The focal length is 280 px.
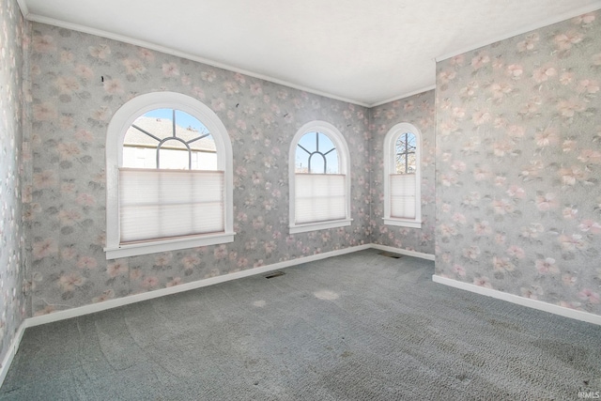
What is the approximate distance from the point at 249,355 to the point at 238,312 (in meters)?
0.72

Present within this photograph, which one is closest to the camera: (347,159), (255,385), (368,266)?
(255,385)

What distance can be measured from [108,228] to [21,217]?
63 cm

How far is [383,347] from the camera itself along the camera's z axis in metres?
2.08

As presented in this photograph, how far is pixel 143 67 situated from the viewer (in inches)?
116

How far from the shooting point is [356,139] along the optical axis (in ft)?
16.7

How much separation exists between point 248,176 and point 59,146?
1.92 metres

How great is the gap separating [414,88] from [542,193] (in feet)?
8.19

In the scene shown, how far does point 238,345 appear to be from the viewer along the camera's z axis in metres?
2.13

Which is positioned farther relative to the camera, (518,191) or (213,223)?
(213,223)

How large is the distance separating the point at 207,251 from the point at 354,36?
2.89 m

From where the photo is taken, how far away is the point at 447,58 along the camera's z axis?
3.26 meters

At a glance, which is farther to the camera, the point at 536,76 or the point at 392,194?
the point at 392,194

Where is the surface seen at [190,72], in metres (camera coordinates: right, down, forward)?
(-1.28, -1.48, 3.24)

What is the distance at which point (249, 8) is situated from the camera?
2396 mm

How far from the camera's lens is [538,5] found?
2.37 m

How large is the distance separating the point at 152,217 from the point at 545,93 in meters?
4.14

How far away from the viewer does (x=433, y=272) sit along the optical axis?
3.79m

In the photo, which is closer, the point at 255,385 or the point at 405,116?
the point at 255,385

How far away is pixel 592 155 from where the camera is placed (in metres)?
2.40

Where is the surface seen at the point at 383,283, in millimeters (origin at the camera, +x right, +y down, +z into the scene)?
(1026, 1020, 3443)

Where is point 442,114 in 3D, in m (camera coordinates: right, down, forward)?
(1.71, -1.04, 3.35)

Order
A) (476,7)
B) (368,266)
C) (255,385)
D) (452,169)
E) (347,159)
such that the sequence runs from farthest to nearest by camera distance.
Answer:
1. (347,159)
2. (368,266)
3. (452,169)
4. (476,7)
5. (255,385)
